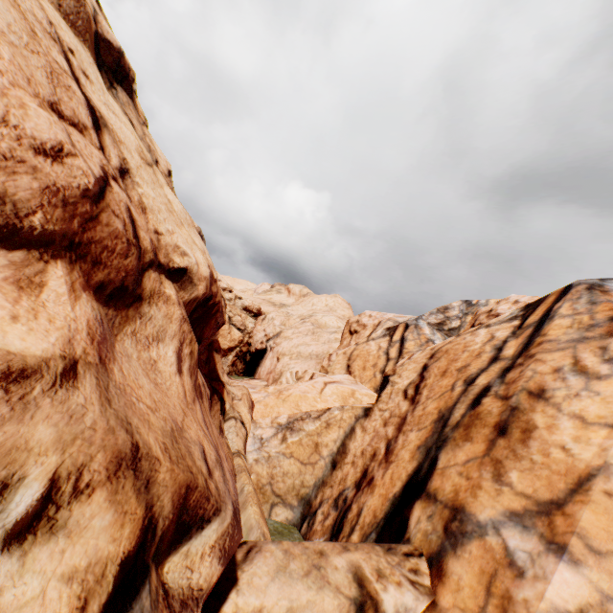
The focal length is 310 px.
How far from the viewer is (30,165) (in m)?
2.91

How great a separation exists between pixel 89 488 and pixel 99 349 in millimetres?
1333

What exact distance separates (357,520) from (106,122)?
11.6 metres

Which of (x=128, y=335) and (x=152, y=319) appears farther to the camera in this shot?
(x=152, y=319)

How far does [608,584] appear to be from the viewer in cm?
389

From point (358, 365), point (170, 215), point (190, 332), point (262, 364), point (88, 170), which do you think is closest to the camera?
point (88, 170)

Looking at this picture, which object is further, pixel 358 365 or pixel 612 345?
pixel 358 365

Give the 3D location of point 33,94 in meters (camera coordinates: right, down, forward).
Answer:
(-2.93, -2.27, 3.28)

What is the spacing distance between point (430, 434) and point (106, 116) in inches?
436

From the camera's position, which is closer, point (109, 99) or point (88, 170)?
point (88, 170)

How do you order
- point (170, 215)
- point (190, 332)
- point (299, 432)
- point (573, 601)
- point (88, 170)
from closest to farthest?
point (88, 170), point (573, 601), point (190, 332), point (170, 215), point (299, 432)

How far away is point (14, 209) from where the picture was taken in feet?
9.02

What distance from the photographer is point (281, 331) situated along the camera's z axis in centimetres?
3600

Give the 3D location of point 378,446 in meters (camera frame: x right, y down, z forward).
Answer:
(2.81, 5.46, 11.93)

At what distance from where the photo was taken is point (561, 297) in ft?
29.7

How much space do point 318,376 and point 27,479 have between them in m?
23.8

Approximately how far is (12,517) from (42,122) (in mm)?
3589

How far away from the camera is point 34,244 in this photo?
285 cm

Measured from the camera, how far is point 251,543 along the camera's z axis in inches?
269

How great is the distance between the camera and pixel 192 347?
629 cm

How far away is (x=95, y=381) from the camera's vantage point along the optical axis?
2.90m

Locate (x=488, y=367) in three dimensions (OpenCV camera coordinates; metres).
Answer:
(5.66, 1.89, 9.51)

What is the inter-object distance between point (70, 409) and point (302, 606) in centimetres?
545
